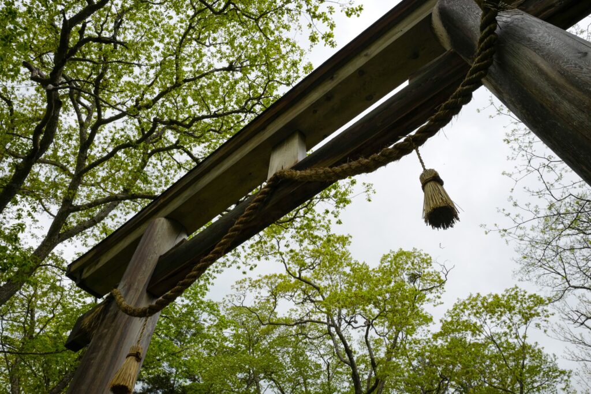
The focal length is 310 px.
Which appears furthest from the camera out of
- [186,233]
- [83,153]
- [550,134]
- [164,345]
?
[164,345]

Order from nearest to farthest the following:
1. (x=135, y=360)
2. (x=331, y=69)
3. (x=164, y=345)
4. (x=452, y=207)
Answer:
(x=452, y=207) < (x=135, y=360) < (x=331, y=69) < (x=164, y=345)

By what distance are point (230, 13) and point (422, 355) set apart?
12.2m

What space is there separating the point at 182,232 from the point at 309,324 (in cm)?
1363

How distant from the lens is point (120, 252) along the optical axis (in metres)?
2.72

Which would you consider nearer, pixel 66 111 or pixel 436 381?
pixel 66 111

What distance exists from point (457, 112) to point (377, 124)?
0.57m

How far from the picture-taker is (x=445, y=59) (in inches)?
58.1

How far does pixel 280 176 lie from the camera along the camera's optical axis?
5.50 feet

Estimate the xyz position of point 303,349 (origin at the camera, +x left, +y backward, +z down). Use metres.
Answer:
(-0.39, -14.48, 7.09)

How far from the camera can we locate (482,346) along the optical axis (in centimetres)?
1164

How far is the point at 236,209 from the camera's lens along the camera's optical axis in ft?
6.64

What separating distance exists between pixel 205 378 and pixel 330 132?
44.5ft

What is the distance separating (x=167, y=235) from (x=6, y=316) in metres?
11.2

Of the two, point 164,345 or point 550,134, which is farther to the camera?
point 164,345

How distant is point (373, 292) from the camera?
30.7ft

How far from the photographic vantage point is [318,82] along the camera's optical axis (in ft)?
6.59

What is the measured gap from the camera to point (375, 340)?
12953 mm

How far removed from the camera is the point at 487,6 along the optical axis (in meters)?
1.00

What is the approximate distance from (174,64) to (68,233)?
4419 millimetres

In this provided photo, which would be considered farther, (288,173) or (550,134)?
(288,173)

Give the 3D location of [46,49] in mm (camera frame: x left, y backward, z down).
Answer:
(5486, -6859, -3255)

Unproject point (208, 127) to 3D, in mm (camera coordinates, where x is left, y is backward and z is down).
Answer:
(2053, -7359, -1637)
